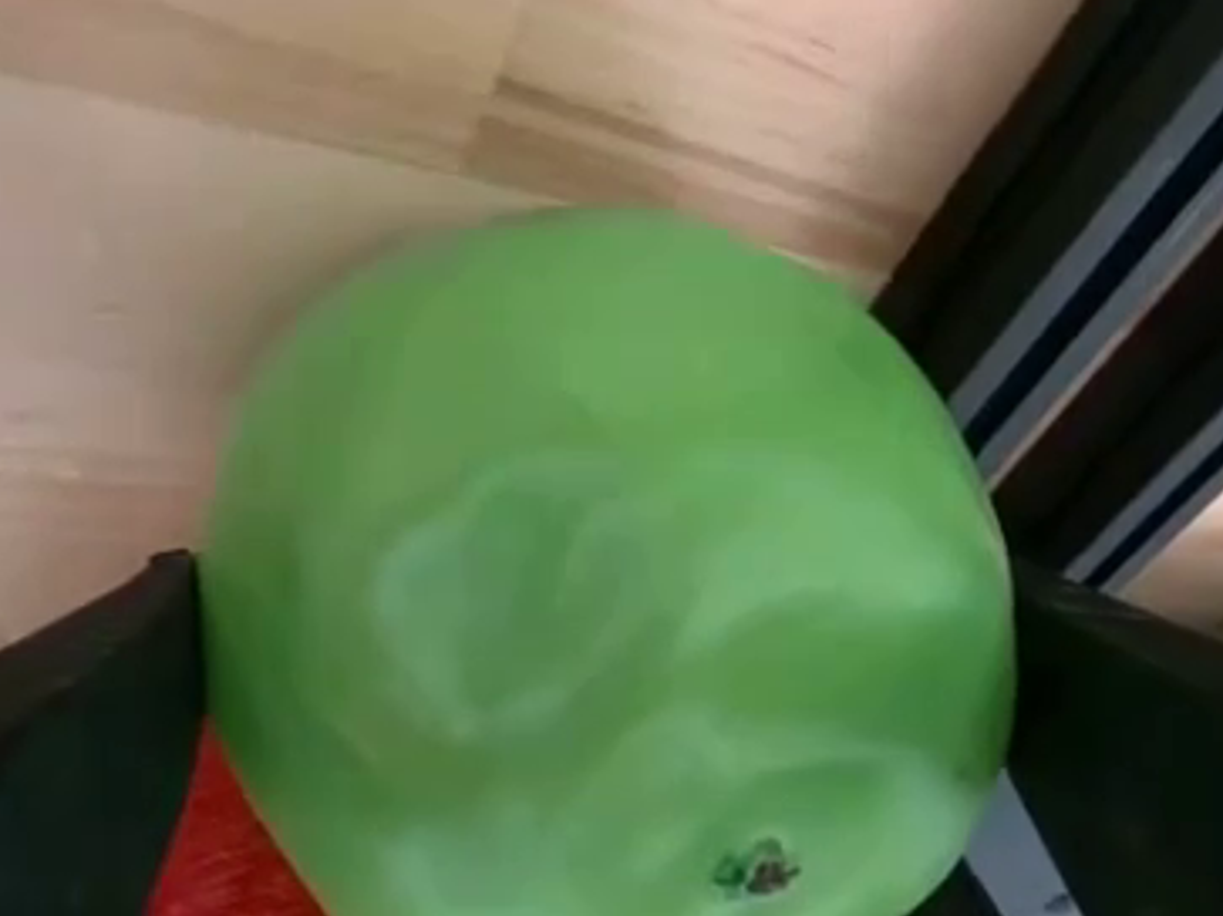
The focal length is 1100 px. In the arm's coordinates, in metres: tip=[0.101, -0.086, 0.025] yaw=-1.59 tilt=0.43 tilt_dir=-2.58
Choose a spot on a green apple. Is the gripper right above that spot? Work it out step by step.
Green apple: at (614, 607)
Going straight down, the gripper lands at: (505, 341)
Error right in the picture ≈ -0.007 m (as if seen from straight overhead; perspective puts the point's pixel right of the landing spot)
Error up in the picture ≈ 0.025 m (as if seen from straight overhead; perspective puts the point's pixel below the landing spot)
Picture right, in the arm's axes = (cos(yaw), sin(yaw)) = (cos(-1.59), sin(-1.59)) = (-0.019, -1.000)
Picture up, in the arm's axes = (-sin(yaw), cos(yaw)) = (1.000, -0.019)
Move = error right × picture right + error up × picture up = -0.007 × (-0.019, -1.000) + 0.025 × (1.000, -0.019) = (0.025, 0.007) m
Target = tip + move = (0.101, -0.086) + (0.025, 0.007) = (0.126, -0.079) m
Distance to move = √(0.025² + 0.007²) = 0.026 m
Lined up (within 0.02 m)? 0.026 ≥ 0.02, so no
